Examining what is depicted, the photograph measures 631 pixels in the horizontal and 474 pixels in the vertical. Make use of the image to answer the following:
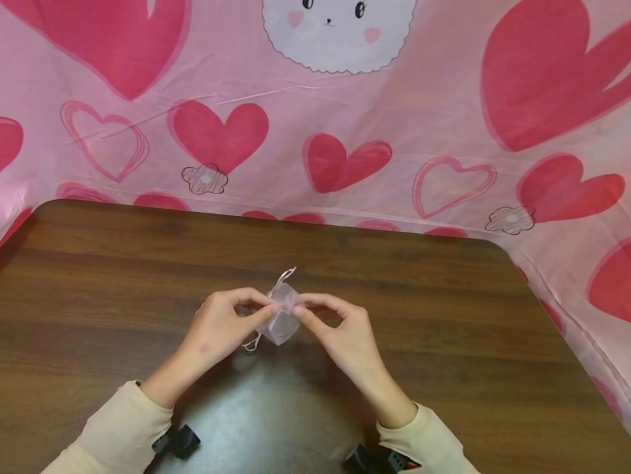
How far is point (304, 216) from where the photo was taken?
0.661m

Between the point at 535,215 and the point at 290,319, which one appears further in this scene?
the point at 535,215

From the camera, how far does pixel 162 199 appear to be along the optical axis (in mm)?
596

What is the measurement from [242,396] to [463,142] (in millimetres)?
552

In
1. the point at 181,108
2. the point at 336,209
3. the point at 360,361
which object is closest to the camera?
the point at 360,361

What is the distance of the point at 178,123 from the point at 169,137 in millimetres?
36

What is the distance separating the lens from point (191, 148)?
1.648 ft

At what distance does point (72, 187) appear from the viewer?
1.812 feet

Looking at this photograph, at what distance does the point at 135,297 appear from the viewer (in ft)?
1.519

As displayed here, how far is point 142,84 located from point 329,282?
0.464 metres

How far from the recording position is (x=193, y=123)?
465 millimetres

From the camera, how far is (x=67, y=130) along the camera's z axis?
47.0 cm

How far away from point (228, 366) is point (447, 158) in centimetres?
52.1

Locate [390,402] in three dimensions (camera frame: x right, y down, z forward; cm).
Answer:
(7.6, 18.8, 32.6)

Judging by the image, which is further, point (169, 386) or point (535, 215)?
point (535, 215)

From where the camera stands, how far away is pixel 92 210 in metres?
0.571

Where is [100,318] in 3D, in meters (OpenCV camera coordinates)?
(-0.323, 0.137, 0.421)

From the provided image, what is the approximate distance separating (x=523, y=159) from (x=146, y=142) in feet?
2.116

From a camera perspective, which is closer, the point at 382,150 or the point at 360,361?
the point at 360,361

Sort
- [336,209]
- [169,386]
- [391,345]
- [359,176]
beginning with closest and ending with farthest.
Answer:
1. [169,386]
2. [391,345]
3. [359,176]
4. [336,209]

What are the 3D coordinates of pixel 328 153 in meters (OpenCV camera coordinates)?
(0.021, -0.154, 0.515)

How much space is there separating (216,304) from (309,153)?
0.318 m

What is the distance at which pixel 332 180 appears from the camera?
56.7 cm
